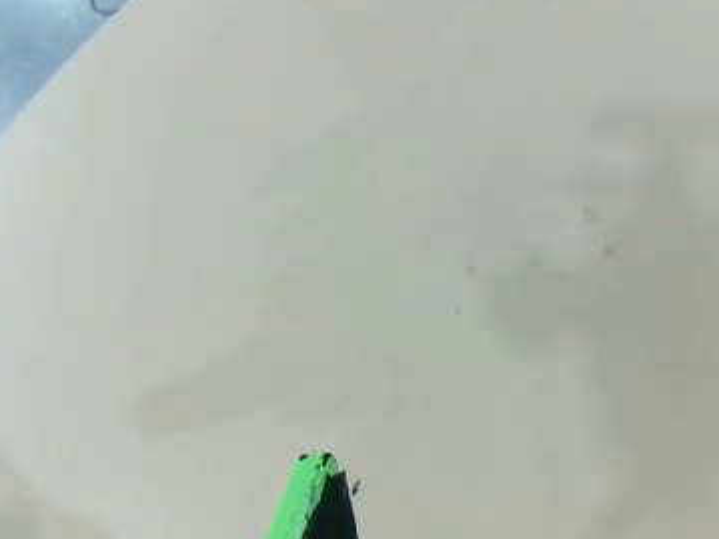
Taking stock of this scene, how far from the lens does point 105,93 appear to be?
1.780 feet

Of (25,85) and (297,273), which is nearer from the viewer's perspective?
(297,273)

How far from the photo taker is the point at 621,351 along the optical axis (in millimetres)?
409

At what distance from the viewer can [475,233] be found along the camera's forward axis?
43.9cm

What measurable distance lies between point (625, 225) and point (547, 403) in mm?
116

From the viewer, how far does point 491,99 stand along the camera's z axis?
437 millimetres

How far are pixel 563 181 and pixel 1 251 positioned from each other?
1.521 feet

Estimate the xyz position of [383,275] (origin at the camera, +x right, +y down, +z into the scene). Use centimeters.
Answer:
(1.5, 0.4, 45.8)

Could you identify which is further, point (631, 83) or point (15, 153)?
point (15, 153)

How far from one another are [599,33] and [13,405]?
0.541 m

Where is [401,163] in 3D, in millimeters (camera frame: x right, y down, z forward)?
(26, -67, 456)

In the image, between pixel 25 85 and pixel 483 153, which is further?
pixel 25 85

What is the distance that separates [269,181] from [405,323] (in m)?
0.134

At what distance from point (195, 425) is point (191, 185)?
171 millimetres

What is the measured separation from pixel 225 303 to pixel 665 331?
0.948ft

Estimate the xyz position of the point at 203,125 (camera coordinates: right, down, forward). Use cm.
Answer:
(-11.2, -10.2, 50.7)

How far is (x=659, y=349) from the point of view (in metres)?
0.402

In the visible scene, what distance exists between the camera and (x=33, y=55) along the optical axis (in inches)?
70.24

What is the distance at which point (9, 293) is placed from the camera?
1.901ft

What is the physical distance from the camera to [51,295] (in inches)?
22.05

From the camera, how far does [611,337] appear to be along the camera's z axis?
41.1 cm

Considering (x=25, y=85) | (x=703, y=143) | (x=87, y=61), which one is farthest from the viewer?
(x=25, y=85)

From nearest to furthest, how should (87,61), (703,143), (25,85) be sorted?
(703,143) → (87,61) → (25,85)
